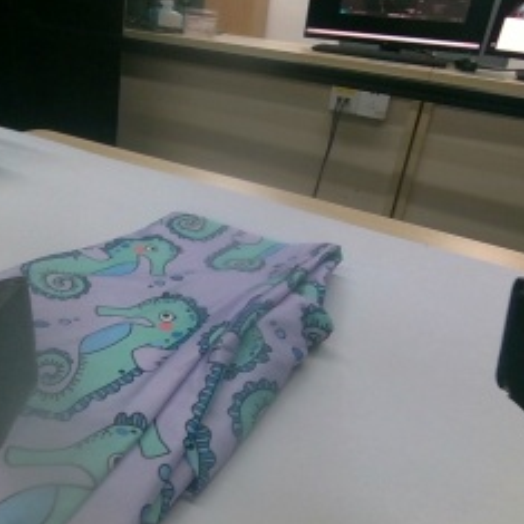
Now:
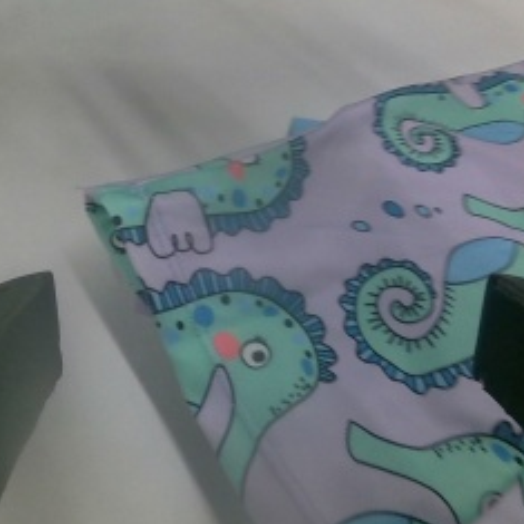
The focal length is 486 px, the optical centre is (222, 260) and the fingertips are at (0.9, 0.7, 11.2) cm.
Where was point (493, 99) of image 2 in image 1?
[114, 253]
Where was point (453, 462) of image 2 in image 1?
[90, 448]
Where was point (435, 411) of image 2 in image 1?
[78, 425]
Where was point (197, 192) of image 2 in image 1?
out of view
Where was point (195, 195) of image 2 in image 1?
out of view
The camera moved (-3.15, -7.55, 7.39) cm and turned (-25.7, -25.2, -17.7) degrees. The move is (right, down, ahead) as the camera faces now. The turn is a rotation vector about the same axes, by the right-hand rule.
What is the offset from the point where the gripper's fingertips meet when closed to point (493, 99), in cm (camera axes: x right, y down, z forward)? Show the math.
In image 1: (114, 253)
Lens distortion: small
Without the rotation = (114, 253) rotated by (25.7, 25.2, 17.7) degrees = (378, 14)
Disparity in x = 378 - 493 = -115 px
Pixels from centre = 378 - 222 = 156 px
Depth = (focal length * move right - pixels from centre * move ahead) / disparity = (486 * (-3.15) - 156 * 7.39) / (-115) = (-1530.9 - 1152.84) / (-115) = -2683.74 / (-115) = 23.3 cm
Right of the camera = (x - centre x) * depth / focal length = (493 - 222) * 23.3 / 486 = 13.0 cm
Down from the camera = (y - centre y) * depth / focal length = (99 - 260) * 23.3 / 486 = -7.7 cm
Offset = (right, down, depth) - fingertips = (13.0, -7.7, 23.3) - (0.9, 0.7, 11.2) = (12.1, -8.4, 12.1) cm
Would the fingertips close on that exact spot? no
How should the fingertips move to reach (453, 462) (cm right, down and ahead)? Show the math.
In image 1: (90, 448)
Lens distortion: small
Without the rotation = (90, 448) rotated by (25.7, 25.2, 17.7) degrees = (295, 207)
Disparity in y = 207 - 462 = -255 px
Pixels from centre = 207 - 260 = -53 px
Depth = (focal length * move down - pixels from centre * move ahead) / disparity = (486 * (-7.55) - (-53) * 7.39) / (-255) = (-3669.3 - (-391.67)) / (-255) = -3277.63 / (-255) = 12.9 cm
Right of the camera = (x - centre x) * depth / focal length = (453 - 222) * 12.9 / 486 = 6.1 cm
Down from the camera = (y - centre y) * depth / focal length = (462 - 260) * 12.9 / 486 = 5.4 cm
Offset = (right, down, depth) - fingertips = (6.1, 5.4, 12.9) - (0.9, 0.7, 11.2) = (5.2, 4.7, 1.7) cm
Would the fingertips close on that exact spot? no
